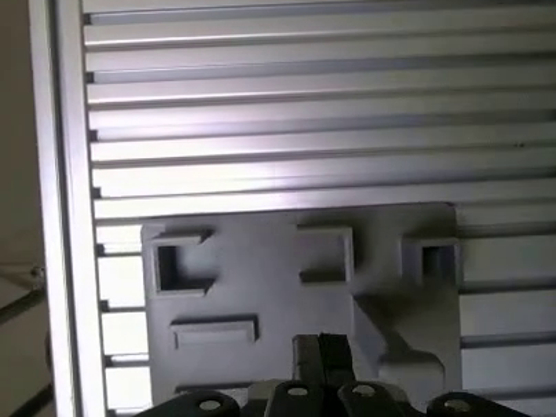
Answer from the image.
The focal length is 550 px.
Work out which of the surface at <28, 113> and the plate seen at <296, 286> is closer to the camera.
The plate seen at <296, 286>.
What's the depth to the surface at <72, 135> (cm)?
About 37.4cm.
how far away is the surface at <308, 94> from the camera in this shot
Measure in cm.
About 37.3cm.
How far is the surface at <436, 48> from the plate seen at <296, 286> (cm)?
About 18.9cm.
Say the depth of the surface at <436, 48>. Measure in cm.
About 37.2cm.
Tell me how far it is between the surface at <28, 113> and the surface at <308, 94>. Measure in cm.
About 97.9cm.
